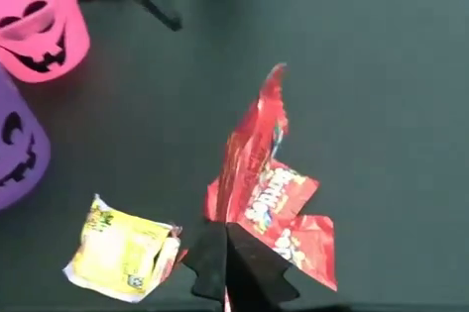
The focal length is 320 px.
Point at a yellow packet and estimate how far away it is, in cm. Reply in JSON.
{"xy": [114, 266], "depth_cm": 24.4}
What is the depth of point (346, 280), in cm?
22.4
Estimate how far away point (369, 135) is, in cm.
27.9
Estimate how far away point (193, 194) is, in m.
0.28
